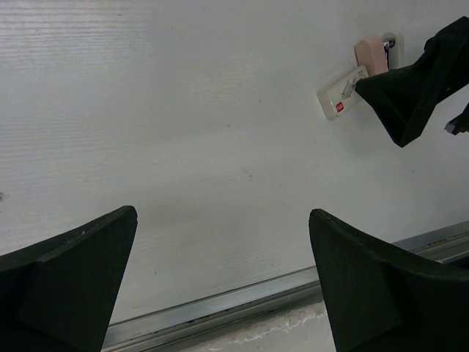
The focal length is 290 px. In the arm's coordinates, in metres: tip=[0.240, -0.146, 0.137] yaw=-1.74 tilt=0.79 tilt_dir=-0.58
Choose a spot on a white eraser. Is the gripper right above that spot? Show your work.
White eraser: at (339, 97)
Spot straight below the gripper: (175, 177)
Error right in the picture: about 0.163 m
Error up in the picture: about 0.075 m
Picture right, in the arm's axes = (cos(yaw), sin(yaw)) = (cos(-1.74), sin(-1.74)) = (-0.168, -0.986)
Picture up, in the arm's axes = (-sin(yaw), cos(yaw)) = (0.986, -0.168)
Move = error right * picture right + error up * picture up = 0.163 * (-0.168, -0.986) + 0.075 * (0.986, -0.168) = (0.047, -0.173) m
Target = tip + move = (0.240, -0.146) + (0.047, -0.173) = (0.287, -0.319) m
Distance to move = sqrt(0.047^2 + (-0.173)^2) = 0.179 m
Lined up (within 0.02 m)? 0.179 >= 0.02, so no
